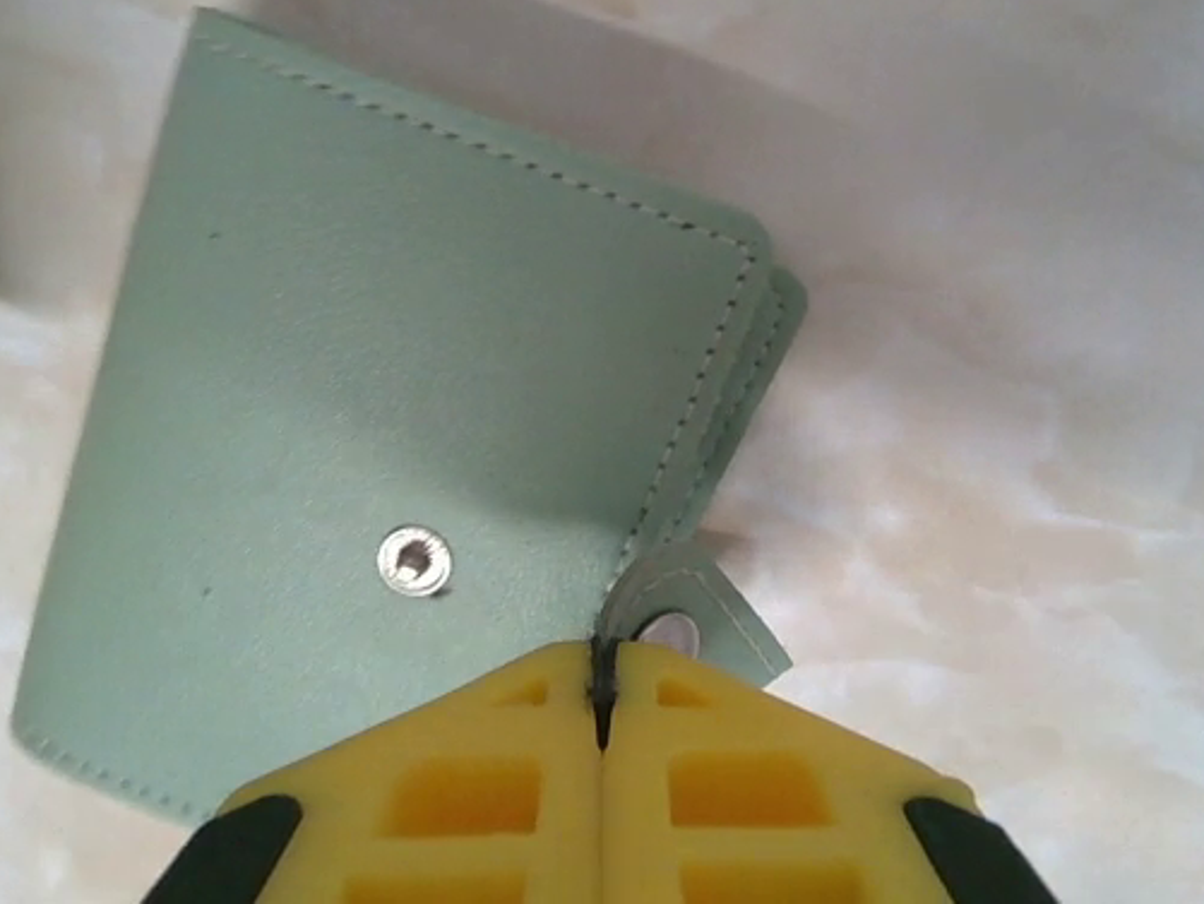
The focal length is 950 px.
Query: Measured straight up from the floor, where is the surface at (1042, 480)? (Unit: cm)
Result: Around 0.0 cm.
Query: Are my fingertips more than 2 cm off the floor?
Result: Yes.
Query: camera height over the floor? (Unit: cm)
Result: Around 12.2 cm.
